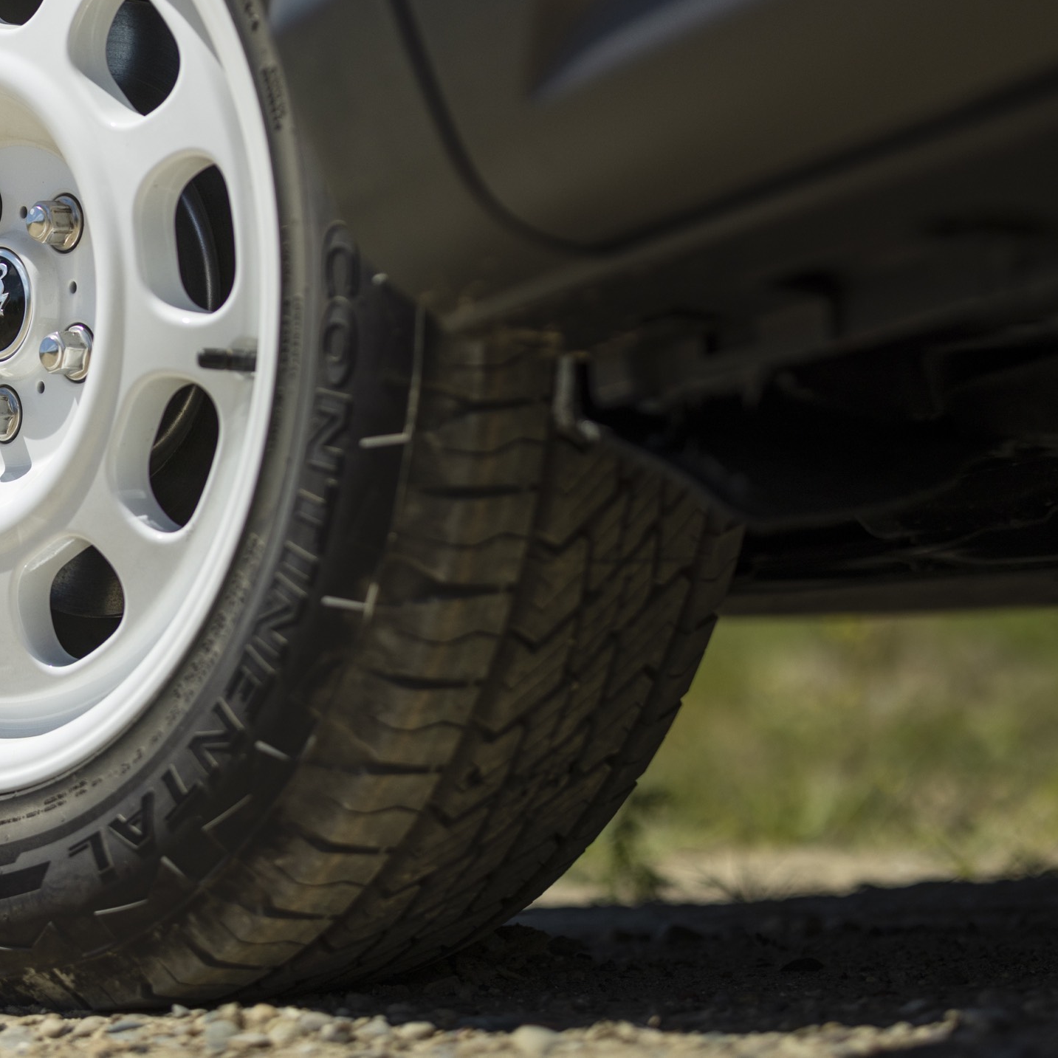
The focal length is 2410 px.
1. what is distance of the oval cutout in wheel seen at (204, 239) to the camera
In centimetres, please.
I'd estimate 107.7 centimetres.
